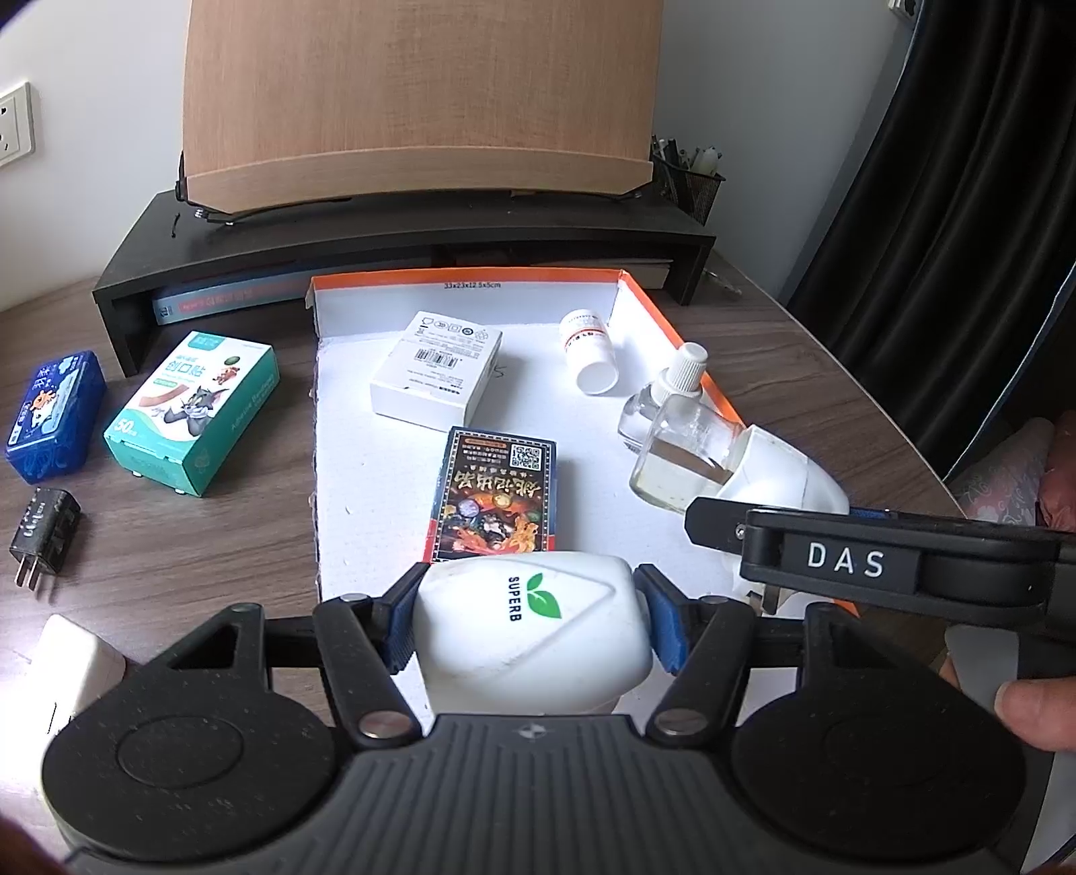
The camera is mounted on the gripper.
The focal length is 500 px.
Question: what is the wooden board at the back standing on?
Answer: the black desk riser

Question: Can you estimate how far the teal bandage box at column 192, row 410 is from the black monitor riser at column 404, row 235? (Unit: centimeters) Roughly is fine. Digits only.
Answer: 17

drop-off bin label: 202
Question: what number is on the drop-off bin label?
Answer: the drop-off bin label is 202.

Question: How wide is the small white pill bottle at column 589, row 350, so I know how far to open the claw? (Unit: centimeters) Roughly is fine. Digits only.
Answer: 3

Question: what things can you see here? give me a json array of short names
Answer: ["white box tray with orange rim", "small white box", "white pill bottle", "clear bottle with white cap", "clear bottle of liquid", "dark card box with colorful art", "white object with leaf logo", "teal box", "blue case", "black plug adapter", "white plug or charger", "black desk riser", "wooden board", "pen holder", "book", "black curtain", "wall socket", "gripper"]

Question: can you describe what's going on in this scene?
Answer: a black gripper is reaching over a wooden desk and has a white object with a green leaf logo between its jaws. below it is a shallow white box holding small packages and bottles, with a few more items on the desk to the left. a dark riser stands at the back and a black curtain hangs on the right.

